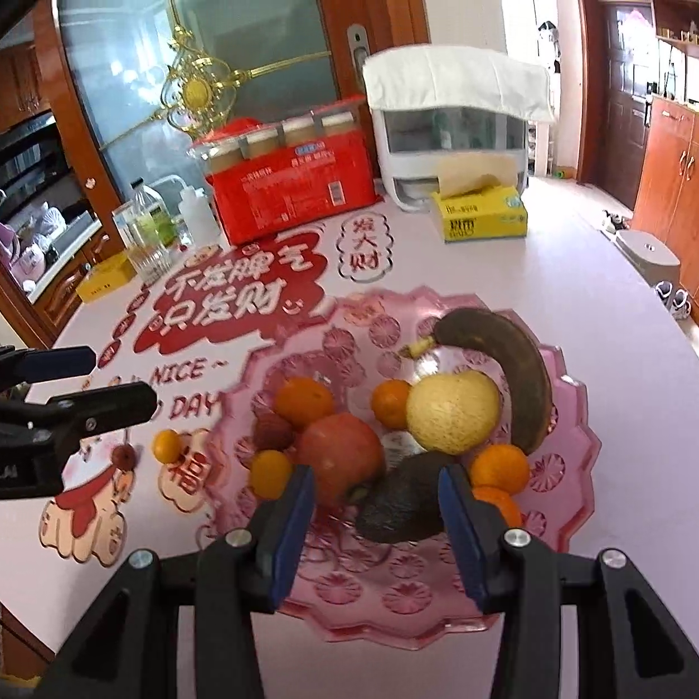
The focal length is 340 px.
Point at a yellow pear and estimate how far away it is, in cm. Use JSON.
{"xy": [451, 413], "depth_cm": 21.3}
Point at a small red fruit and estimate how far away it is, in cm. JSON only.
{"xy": [125, 457], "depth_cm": 29.3}
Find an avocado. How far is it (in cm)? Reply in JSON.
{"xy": [403, 502], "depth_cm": 20.2}
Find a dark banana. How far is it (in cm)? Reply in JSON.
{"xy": [520, 368], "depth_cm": 22.4}
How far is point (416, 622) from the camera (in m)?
0.149
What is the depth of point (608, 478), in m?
0.233
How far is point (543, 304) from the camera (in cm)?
36.5
